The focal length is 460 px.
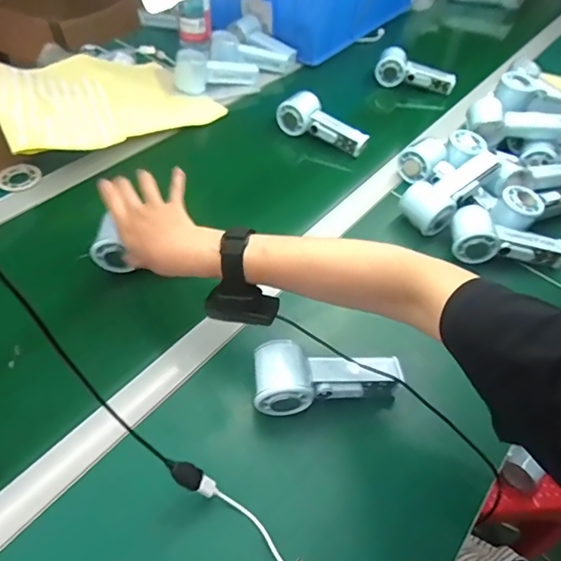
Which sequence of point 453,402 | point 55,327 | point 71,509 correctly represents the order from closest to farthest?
point 71,509 < point 453,402 < point 55,327

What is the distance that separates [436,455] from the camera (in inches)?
18.75

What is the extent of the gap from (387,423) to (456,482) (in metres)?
0.088

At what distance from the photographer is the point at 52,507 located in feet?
1.303

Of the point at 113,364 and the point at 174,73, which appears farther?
the point at 174,73

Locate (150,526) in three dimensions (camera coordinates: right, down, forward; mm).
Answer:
(-120, 228, 424)

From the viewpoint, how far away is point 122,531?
0.414 metres

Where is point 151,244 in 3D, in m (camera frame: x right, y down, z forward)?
(-0.126, -0.035, 0.449)

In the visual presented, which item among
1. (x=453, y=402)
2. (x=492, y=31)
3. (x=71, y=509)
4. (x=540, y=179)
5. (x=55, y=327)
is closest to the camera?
(x=71, y=509)

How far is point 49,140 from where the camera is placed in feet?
2.034

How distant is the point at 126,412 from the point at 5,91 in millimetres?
524

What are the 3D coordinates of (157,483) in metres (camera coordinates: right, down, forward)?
(-0.119, 0.196, 0.441)

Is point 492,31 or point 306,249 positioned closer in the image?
point 306,249

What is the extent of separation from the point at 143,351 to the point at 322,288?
32.1 centimetres

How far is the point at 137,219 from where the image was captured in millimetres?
469

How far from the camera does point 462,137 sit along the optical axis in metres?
0.707

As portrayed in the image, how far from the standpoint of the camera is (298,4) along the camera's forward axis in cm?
103.3

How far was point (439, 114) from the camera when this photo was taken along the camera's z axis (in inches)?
38.50

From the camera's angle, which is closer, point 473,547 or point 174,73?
point 473,547

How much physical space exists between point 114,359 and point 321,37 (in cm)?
94.1

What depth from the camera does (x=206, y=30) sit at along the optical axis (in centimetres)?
92.9

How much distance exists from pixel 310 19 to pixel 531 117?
61.2 cm

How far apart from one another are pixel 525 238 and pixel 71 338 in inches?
24.53
